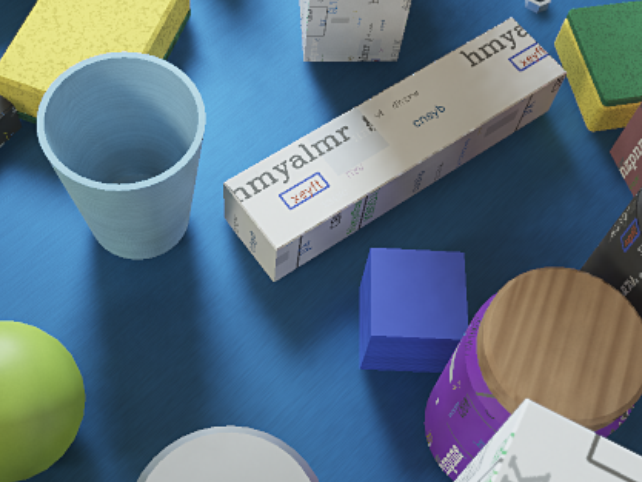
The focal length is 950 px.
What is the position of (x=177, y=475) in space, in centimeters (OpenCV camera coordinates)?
(-6.0, 9.7, 39.3)

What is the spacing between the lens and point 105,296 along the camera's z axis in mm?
465

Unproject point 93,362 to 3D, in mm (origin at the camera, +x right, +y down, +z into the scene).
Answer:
(-108, 58, 449)

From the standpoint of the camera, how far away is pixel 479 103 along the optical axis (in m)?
0.492

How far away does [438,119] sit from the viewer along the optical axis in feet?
1.593

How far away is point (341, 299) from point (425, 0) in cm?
20.2

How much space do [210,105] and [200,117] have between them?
0.110m

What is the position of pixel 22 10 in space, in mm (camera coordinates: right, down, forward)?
(-169, -131, 542)

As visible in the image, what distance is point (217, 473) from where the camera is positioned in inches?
15.53

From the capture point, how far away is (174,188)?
415 millimetres

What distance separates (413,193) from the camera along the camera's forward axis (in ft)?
1.649

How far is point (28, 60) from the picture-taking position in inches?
19.12

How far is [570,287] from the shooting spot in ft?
1.178

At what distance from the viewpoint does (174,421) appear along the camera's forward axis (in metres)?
0.439
